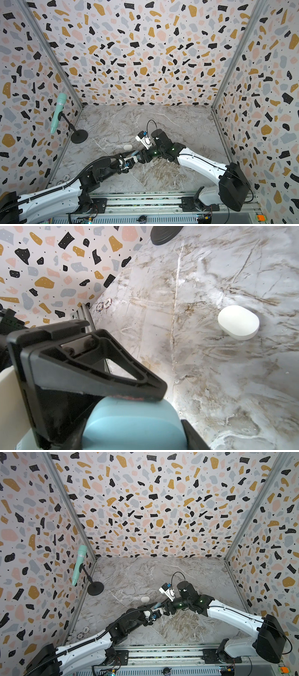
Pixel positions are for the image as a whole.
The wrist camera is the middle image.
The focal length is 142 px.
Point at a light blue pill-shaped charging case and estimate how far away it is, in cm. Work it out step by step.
Position in the image: (132, 432)
Opposite edges: (82, 434), (186, 438)
Apparent size = √((186 − 82)² + (438 − 434)²) = 104 px
True size ≈ 5.5 cm
Distance from the camera = focal length × true size ÷ apparent size = 142 × 5.5 ÷ 104 = 7.5 cm
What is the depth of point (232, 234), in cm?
30.6
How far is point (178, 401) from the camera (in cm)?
26.1
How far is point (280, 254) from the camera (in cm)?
24.1
